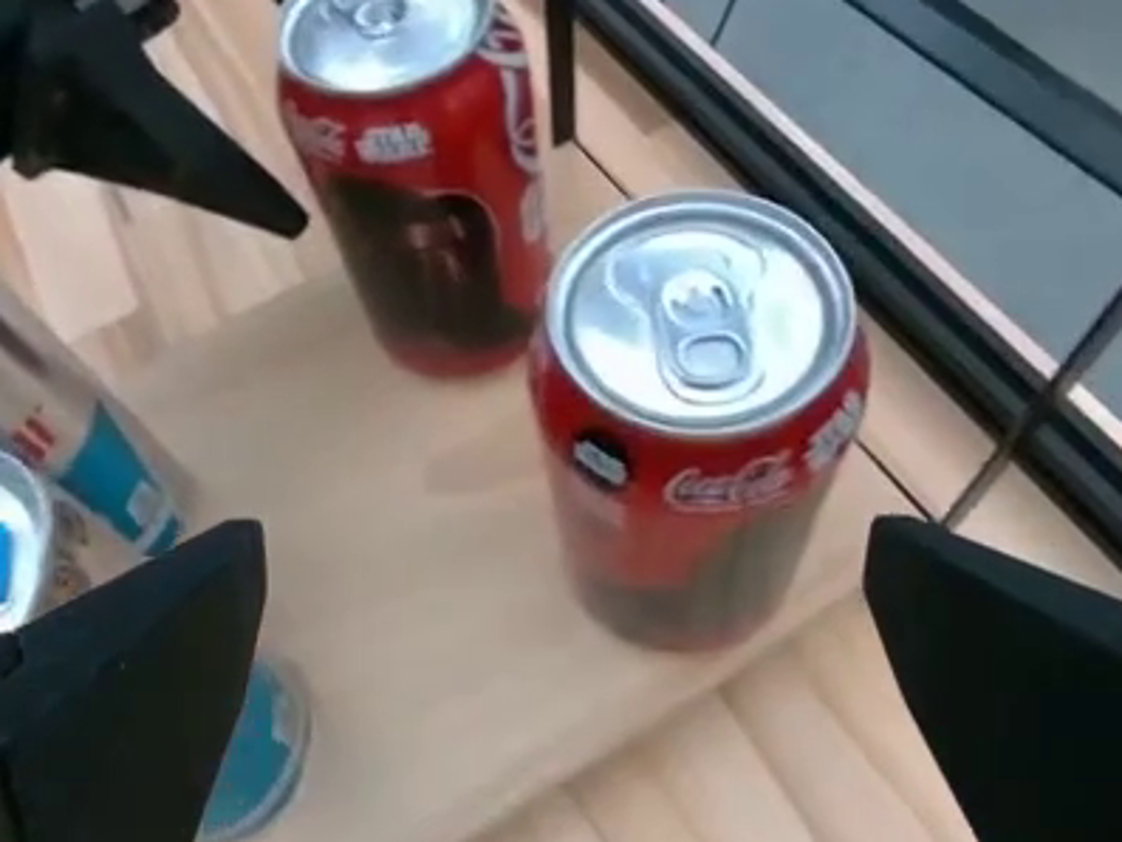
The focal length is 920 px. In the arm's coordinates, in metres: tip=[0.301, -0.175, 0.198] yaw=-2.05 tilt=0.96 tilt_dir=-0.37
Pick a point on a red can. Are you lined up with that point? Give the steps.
Red can: pixel (702, 348)
Spot straight below the gripper: (620, 830)
Offset right in the image ~ 0.023 m
Offset up in the image ~ 0.051 m
Image right, in the arm's axes = (cos(yaw), sin(yaw)) = (cos(-2.05), sin(-2.05)) = (-0.461, -0.887)
Image up, in the arm's axes = (-sin(yaw), cos(yaw)) = (0.887, -0.461)
Move = offset right * image right + offset up * image up = 0.023 * (-0.461, -0.887) + 0.051 * (0.887, -0.461) = (0.035, -0.044) m
New position = tip + move = (0.301, -0.175) + (0.035, -0.044) = (0.336, -0.219) m
Length of the move = sqrt(0.035**2 + (-0.044)**2) = 0.056 m
Lined up (within 0.02 m)? 0.056 >= 0.02, so no
